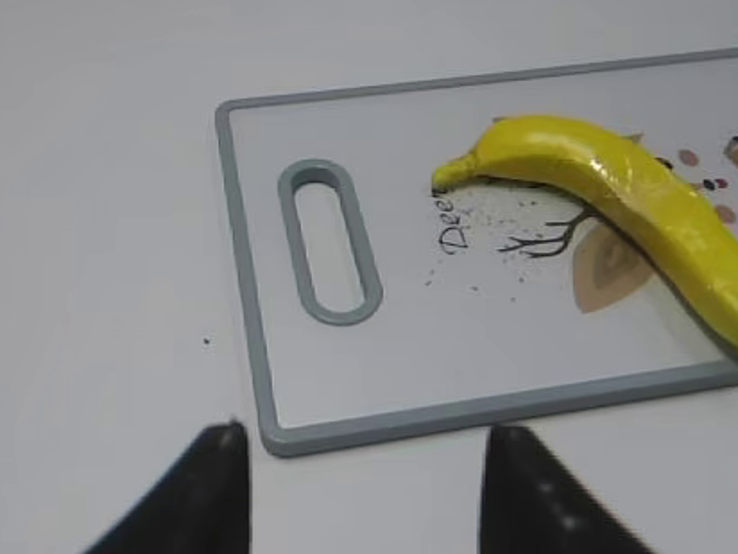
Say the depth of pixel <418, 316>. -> 41.0 cm.
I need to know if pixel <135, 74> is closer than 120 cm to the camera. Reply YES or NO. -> YES.
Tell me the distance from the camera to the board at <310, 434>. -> 36.8 cm.
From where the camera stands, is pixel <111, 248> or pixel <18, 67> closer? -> Pixel <111, 248>.
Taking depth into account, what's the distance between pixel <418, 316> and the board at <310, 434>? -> 7.9 cm.
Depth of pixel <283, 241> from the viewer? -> 43.7 cm.
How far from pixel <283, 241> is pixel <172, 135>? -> 10.4 cm.
